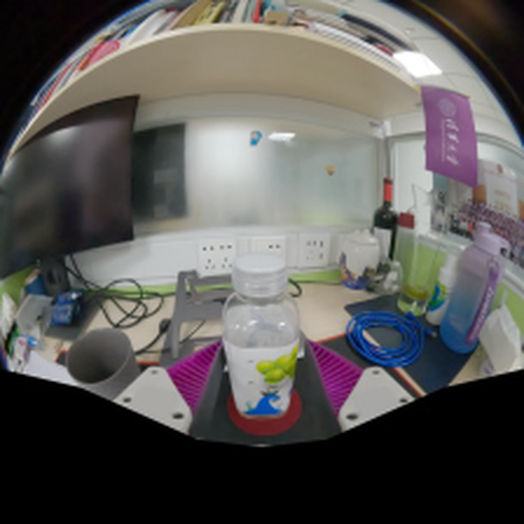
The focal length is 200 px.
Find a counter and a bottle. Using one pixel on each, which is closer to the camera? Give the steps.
Counter: at (141, 328), depth ≈ 32.8 cm
Bottle: at (263, 340), depth ≈ 11.3 cm
Compare the depths: 11.3 < 32.8
Answer: bottle
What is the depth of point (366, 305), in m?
0.402
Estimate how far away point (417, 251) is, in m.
0.333
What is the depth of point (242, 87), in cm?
31.2
